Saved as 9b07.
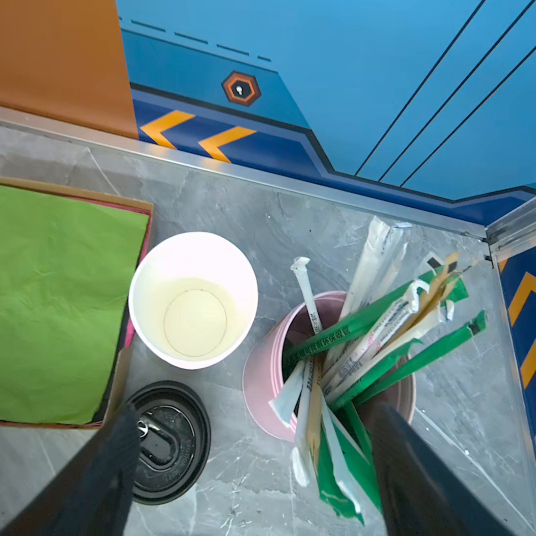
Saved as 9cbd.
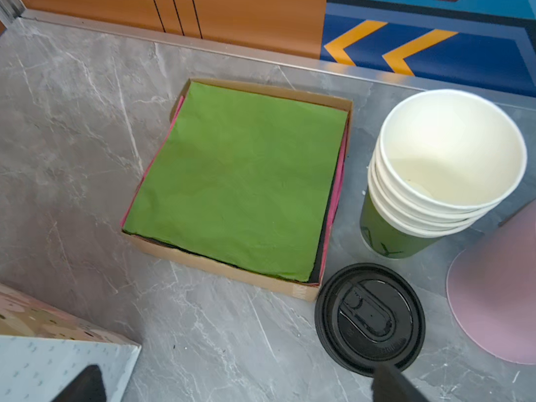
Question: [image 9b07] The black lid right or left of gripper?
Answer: Left.

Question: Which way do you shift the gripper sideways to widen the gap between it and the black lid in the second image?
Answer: Left.

